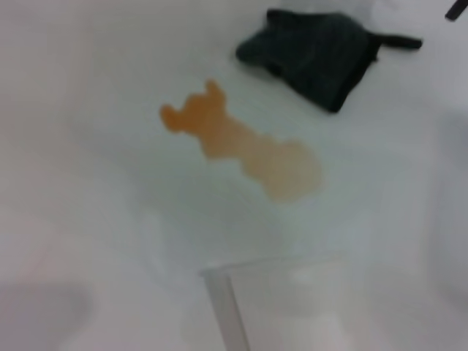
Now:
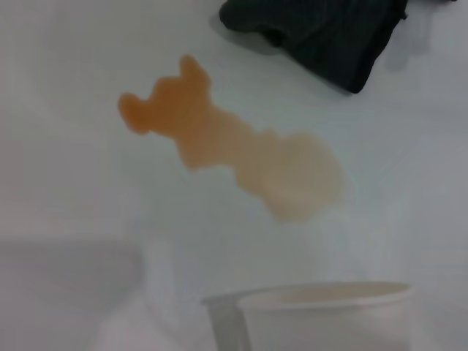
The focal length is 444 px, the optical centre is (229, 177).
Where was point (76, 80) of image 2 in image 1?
[130, 92]
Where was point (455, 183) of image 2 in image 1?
[411, 185]
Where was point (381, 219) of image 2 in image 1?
[351, 207]
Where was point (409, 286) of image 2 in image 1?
[370, 257]
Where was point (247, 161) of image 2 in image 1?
[251, 158]
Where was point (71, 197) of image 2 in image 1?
[124, 173]
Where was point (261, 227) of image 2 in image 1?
[260, 205]
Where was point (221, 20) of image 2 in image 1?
[236, 55]
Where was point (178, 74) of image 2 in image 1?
[204, 92]
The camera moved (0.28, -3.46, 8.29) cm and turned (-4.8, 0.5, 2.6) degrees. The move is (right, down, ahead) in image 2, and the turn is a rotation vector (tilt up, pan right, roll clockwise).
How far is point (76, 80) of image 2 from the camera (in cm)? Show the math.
Same point in image 1: (130, 92)
Lens distortion: small
Corrected for the turn = (130, 92) rotated by (4.8, -0.5, -2.6) degrees = (119, 57)
Parallax in x = 119 - 76 = 43 px
Pixels from centre = 119 - 229 = -110 px
Depth = (focal length · move right - pixels from centre · move ahead) / parallax = (444 · 0.28 - (-110) · 8.29) / 43 = (124.32 - (-911.9)) / 43 = 1036.22 / 43 = 24.1 cm
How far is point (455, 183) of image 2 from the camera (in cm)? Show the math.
Same point in image 1: (411, 185)
Lens distortion: small
Corrected for the turn = (411, 185) rotated by (4.8, -0.5, -2.6) degrees = (406, 140)
Parallax in x = 406 - 455 = -49 px
Pixels from centre = 406 - 229 = 177 px
Depth = (focal length · move right - pixels from centre · move ahead) / parallax = (444 · 0.28 - 177 · 8.29) / (-49) = (124.32 - 1467.33) / (-49) = -1343.01 / (-49) = 27.4 cm
